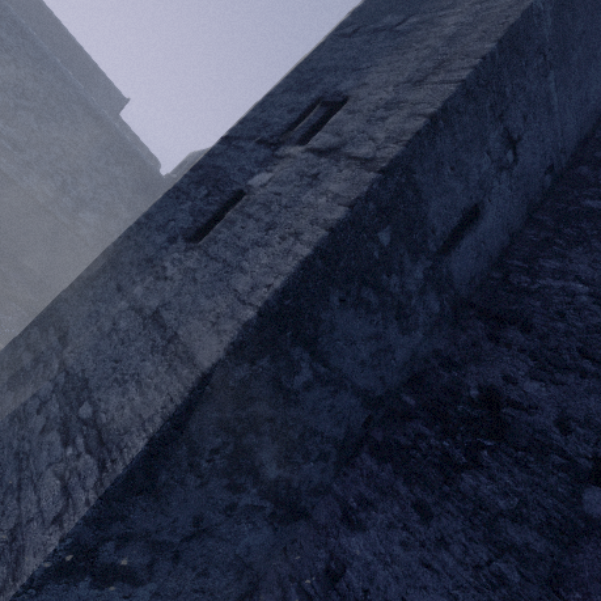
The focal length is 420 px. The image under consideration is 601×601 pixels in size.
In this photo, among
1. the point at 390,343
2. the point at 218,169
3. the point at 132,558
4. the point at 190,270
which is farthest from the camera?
the point at 218,169

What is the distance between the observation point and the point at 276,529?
4.54m

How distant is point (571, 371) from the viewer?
4395 mm

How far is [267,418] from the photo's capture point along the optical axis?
12.6ft

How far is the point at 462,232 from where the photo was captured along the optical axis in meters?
4.74

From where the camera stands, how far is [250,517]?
421 centimetres

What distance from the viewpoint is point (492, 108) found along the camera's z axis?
428 cm

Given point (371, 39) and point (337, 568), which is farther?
point (371, 39)

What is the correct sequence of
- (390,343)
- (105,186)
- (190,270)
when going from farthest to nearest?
(105,186), (390,343), (190,270)

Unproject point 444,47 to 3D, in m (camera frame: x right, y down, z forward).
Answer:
(1.55, -2.74, 4.39)

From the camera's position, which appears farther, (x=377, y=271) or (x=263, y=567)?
(x=263, y=567)

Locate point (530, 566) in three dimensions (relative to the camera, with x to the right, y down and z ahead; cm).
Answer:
(185, 212, 374)

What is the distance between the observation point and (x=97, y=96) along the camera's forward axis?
3323 centimetres

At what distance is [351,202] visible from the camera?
3616 millimetres

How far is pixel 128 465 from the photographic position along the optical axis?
310 centimetres

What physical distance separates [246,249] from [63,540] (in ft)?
8.64

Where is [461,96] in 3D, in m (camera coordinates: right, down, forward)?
(1.52, -1.95, 3.91)

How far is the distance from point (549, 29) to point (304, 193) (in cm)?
321

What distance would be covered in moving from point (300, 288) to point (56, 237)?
68.3ft

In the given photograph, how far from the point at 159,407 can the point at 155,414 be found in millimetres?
54

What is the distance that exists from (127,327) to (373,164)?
2.89 meters

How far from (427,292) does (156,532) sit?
3.45 m

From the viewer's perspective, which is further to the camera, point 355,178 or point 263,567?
point 263,567
